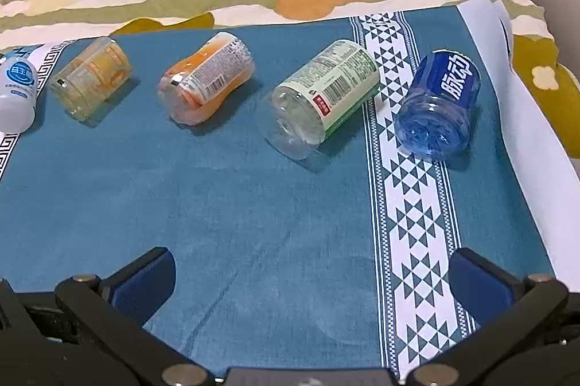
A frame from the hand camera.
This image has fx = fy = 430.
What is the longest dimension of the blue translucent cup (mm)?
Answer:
Somewhere around 96 millimeters.
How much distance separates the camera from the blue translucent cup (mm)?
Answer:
That's 315 millimeters.
